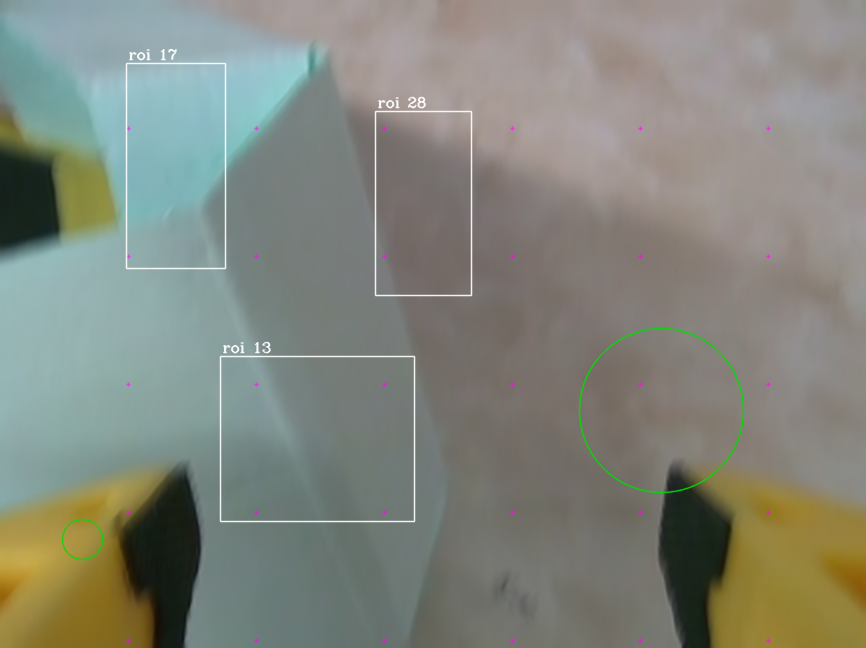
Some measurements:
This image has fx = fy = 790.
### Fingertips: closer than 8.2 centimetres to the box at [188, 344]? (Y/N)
Y

